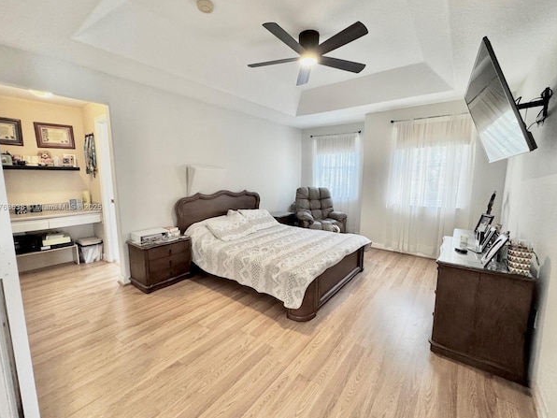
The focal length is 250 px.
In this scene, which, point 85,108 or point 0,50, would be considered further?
point 85,108

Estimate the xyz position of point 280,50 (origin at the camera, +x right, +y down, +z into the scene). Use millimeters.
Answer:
(29, -1791, 2778)

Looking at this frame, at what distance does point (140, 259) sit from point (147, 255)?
0.12 metres

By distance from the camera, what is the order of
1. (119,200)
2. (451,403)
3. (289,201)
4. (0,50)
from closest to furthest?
(451,403), (0,50), (119,200), (289,201)

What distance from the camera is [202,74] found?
2906mm

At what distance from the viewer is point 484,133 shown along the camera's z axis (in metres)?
2.21

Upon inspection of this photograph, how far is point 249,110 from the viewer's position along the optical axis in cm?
416

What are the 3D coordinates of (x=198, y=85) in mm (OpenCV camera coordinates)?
(-996, -1544, 3081)

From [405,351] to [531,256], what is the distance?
1.12m

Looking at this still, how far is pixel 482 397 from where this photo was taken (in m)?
1.56

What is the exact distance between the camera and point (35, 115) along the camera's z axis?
11.7 ft

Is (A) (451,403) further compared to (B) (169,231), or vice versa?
(B) (169,231)

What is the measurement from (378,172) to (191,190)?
10.6 feet

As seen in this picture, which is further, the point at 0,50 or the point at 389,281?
the point at 389,281

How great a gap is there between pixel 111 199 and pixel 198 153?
154 centimetres

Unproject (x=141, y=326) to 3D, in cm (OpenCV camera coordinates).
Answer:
(-125, 108, 227)

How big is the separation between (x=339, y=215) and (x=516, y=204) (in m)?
2.68

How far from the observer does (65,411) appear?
1480 millimetres

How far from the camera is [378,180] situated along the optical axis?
14.7ft

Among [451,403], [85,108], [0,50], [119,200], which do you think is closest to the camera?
[451,403]

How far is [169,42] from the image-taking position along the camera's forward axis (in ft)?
8.12

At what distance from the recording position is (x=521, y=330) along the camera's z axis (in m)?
1.63

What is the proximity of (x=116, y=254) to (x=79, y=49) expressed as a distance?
2.88 m
